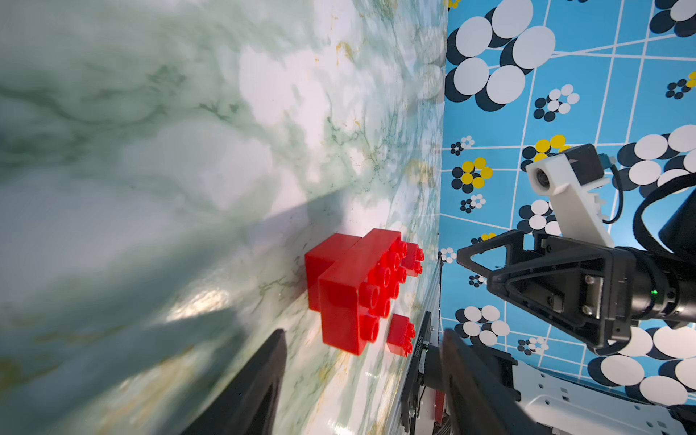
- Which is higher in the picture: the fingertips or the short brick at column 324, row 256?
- The short brick at column 324, row 256
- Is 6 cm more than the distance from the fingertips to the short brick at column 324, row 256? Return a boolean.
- True
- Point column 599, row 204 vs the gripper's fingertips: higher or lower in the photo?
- Higher
